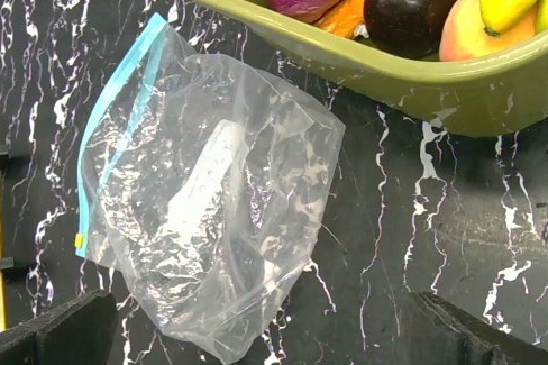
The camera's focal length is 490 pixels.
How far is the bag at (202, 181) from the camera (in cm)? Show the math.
True size ~ 24.5 cm
Opposite edges: (140, 303), (260, 71)
Size in pixels = sqrt((260 - 140)**2 + (303 - 71)**2) = 261 px
Distance from the camera = focal length * true size / size in pixels = 490 * 24.5 / 261 = 46.0 cm
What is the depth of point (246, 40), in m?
0.470
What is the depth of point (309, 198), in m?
0.421
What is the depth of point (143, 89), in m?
0.495
